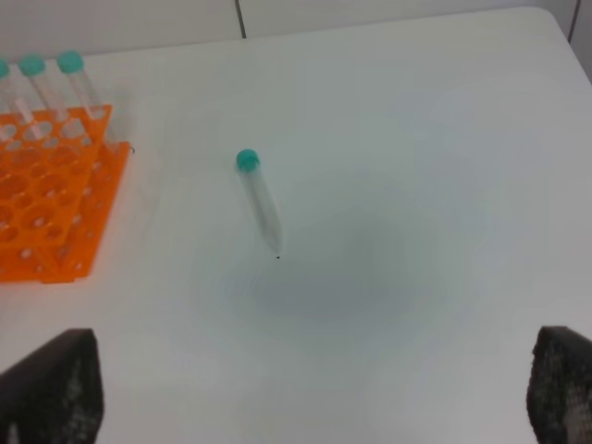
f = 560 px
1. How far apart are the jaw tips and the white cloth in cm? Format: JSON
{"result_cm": null}
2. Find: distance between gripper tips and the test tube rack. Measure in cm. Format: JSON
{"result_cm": 40.8}
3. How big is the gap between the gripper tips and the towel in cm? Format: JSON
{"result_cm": null}
